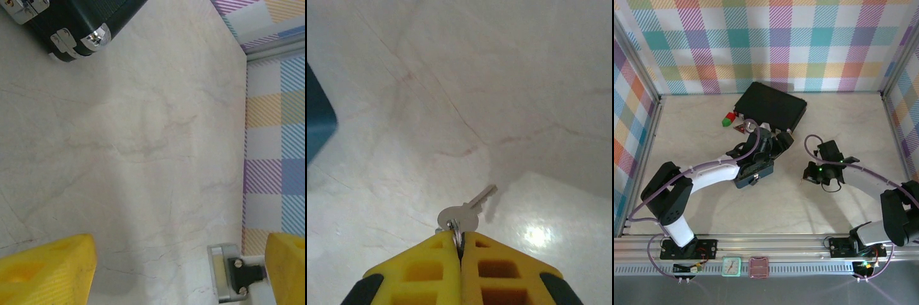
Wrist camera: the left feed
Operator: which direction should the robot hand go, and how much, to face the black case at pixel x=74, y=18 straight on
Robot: 6.9 cm left and 8.1 cm up should do it.
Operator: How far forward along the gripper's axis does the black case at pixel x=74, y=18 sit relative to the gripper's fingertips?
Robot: About 11.8 cm, forward only.
